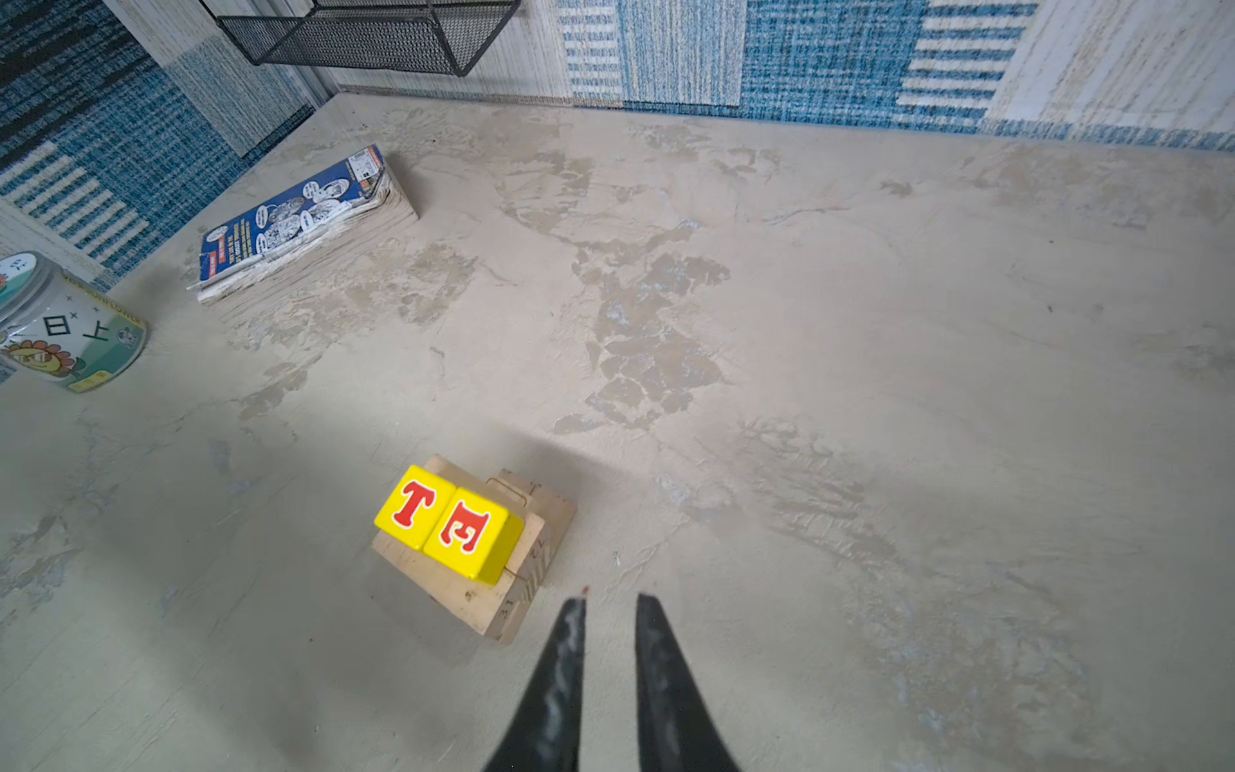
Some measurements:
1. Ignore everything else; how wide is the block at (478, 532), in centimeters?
3.4 cm.
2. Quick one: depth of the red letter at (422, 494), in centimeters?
19.6 cm.
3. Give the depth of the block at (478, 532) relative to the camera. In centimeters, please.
18.2 cm.
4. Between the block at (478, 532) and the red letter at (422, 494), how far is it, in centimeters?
3.5 cm.
